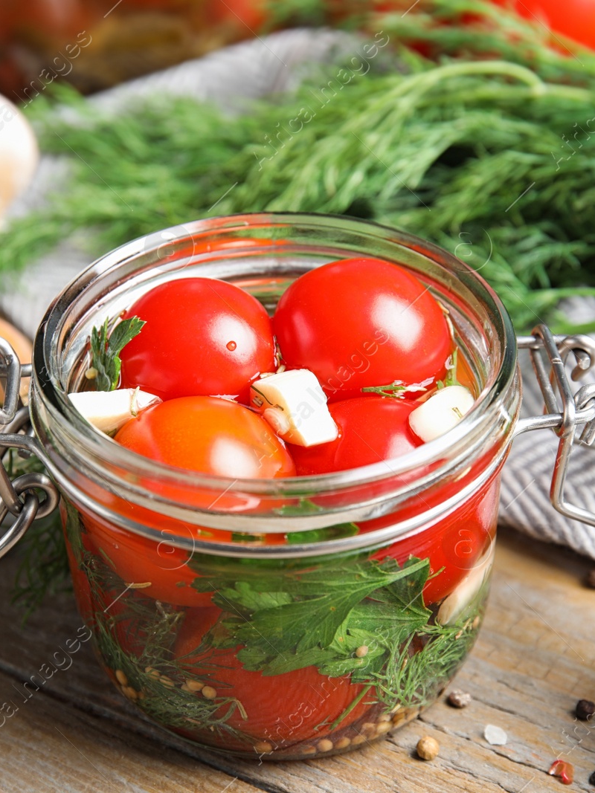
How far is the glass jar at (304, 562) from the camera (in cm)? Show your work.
Edges: (273, 213), (273, 758)
True size ≈ 9.0 cm
Size in pixels = 758 - 213 = 545 px
Focal length ≈ 2270 px
Depth = focal length · true size / size in pixels = 2270 · 9.0 / 545 = 37.5 cm
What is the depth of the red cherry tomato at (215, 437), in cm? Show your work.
Edges: (118, 431), (295, 467)
True size ≈ 2.9 cm
Size in pixels = √((295 - 118)² + (467 - 431)²) = 181 px
Depth = focal length · true size / size in pixels = 2270 · 2.9 / 181 = 36.4 cm
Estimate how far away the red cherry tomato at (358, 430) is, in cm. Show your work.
Edges: (287, 447), (408, 421)
True size ≈ 2.0 cm
Size in pixels = √((408 - 287)² + (447 - 421)²) = 124 px
Depth = focal length · true size / size in pixels = 2270 · 2.0 / 124 = 36.6 cm
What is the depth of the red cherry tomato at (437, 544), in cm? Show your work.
Edges: (372, 556), (498, 474)
True size ≈ 2.5 cm
Size in pixels = √((498 - 372)² + (556 - 474)²) = 150 px
Depth = focal length · true size / size in pixels = 2270 · 2.5 / 150 = 37.8 cm
